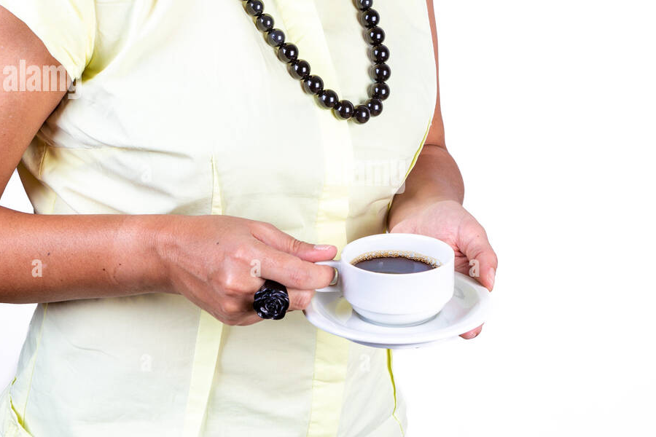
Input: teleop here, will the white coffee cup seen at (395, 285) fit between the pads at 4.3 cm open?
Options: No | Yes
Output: No
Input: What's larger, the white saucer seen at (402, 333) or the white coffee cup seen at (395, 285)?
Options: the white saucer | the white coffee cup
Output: the white saucer
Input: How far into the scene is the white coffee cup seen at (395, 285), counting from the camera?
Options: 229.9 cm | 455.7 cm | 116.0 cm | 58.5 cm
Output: 116.0 cm
